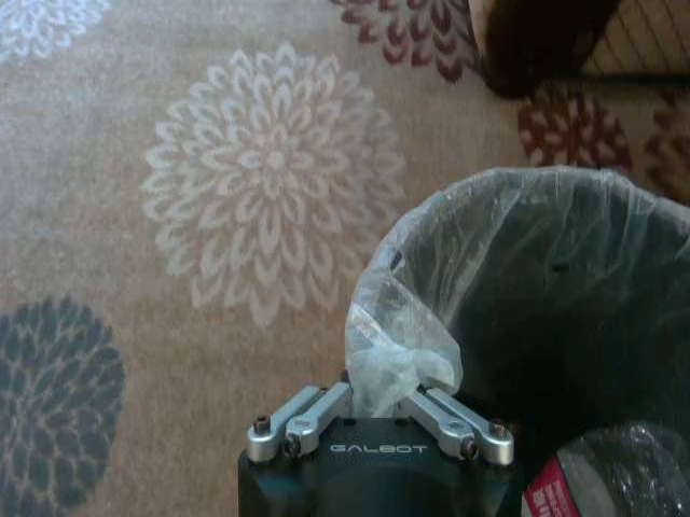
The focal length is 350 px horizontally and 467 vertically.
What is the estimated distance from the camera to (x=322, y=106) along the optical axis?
69.9 centimetres

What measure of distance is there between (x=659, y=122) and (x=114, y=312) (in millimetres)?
1033

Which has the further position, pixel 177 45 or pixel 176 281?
pixel 177 45

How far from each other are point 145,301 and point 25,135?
0.38m

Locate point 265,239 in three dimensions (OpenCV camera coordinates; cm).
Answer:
(-14.2, -2.7, 59.3)

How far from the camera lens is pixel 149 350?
0.52m

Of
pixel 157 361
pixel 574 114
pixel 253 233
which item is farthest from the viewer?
pixel 574 114

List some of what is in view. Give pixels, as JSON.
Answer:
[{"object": "trash bin", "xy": [539, 291]}, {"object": "red-white wrapper", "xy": [544, 497]}]

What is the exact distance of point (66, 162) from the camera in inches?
24.82

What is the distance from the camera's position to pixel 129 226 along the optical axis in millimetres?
591

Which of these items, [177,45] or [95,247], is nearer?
[95,247]

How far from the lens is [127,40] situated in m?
0.74

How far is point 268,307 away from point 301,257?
8.2cm

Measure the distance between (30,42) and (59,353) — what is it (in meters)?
0.55

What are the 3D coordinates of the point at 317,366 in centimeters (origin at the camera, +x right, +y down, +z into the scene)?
(-4.8, 11.9, 52.3)

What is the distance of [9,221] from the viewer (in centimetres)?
58.4

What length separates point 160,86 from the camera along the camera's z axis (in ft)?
2.30

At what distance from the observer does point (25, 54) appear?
0.72 meters
